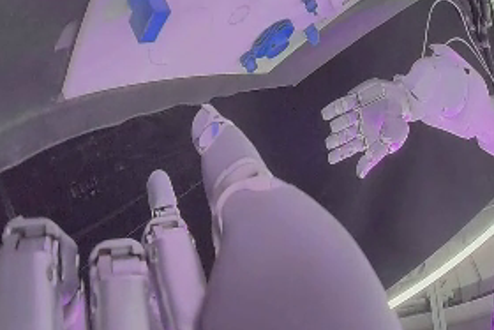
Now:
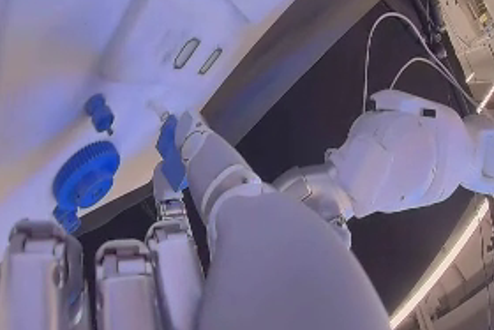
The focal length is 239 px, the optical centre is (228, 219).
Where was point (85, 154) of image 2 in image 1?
[283, 22]
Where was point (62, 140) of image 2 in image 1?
[284, 7]
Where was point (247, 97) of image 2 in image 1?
[337, 34]
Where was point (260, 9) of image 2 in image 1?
out of view
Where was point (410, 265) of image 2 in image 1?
[434, 230]
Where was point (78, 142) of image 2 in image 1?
[285, 13]
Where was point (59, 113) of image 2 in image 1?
out of view
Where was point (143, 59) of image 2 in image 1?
out of view
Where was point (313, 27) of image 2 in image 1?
out of view
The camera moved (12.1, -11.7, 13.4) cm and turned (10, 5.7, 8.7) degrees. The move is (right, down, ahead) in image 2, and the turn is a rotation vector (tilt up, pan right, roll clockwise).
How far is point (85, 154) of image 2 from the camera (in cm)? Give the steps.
Same point in image 1: (283, 22)
Lens distortion: too large to triangulate
Depth by eye ≈ 15.6 cm
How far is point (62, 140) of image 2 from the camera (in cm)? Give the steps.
Same point in image 1: (284, 7)
Lens distortion: too large to triangulate
Depth by eye ≈ 13.0 cm
